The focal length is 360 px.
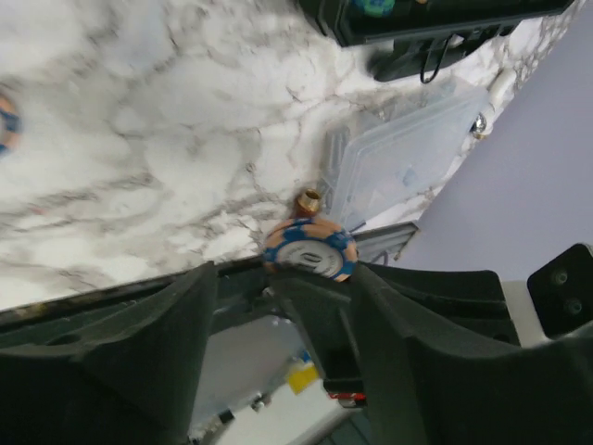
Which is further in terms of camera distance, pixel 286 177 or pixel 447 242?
pixel 447 242

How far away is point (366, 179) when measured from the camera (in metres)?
0.363

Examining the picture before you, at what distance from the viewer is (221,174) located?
0.972 feet

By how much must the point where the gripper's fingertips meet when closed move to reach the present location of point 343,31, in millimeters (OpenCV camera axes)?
(31, -128, 53)

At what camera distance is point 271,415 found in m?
1.599

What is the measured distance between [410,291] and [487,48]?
14.79 inches

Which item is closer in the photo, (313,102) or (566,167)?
(313,102)

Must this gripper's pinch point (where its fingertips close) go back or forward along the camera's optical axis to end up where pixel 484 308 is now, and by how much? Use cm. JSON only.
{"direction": "forward", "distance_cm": 3.7}

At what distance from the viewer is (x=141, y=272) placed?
1.046 feet

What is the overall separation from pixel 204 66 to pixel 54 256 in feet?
0.545

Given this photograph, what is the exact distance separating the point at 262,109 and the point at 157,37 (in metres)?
0.096

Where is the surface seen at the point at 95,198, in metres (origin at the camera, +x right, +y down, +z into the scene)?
(-0.135, -0.019, 0.239)

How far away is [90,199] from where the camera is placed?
237 millimetres

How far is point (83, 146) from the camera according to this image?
0.209 meters

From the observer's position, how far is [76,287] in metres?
0.283

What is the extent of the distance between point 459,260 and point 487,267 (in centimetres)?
5.3

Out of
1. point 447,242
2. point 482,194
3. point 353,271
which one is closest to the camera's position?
point 353,271

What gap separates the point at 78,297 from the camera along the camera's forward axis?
29.8cm

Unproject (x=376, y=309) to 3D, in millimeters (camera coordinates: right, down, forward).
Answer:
(22, 23, 102)

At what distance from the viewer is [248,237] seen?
38.9cm

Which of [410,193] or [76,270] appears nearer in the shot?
[76,270]

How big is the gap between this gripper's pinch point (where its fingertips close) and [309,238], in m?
0.018

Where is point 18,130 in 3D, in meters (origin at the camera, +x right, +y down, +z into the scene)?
(-0.143, -0.049, 0.182)

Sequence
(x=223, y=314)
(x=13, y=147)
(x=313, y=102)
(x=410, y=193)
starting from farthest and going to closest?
(x=410, y=193), (x=313, y=102), (x=13, y=147), (x=223, y=314)

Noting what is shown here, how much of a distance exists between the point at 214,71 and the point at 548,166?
0.575m

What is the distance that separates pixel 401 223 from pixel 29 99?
61.1 centimetres

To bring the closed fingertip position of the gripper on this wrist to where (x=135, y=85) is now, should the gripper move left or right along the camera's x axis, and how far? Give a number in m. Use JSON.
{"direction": "left", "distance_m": 0.086}
